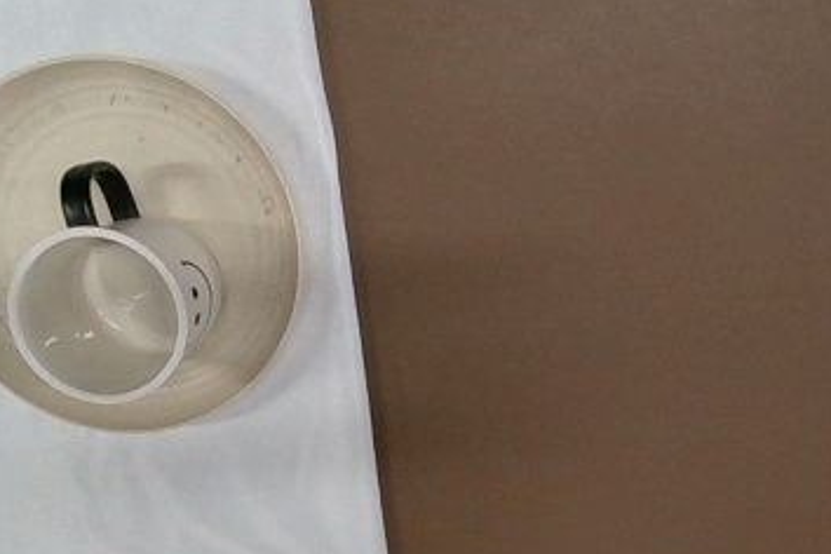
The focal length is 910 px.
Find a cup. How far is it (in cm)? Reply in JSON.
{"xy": [113, 301], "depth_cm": 56.4}
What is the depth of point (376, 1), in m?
0.53
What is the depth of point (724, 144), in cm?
55.3
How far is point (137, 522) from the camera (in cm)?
60.4
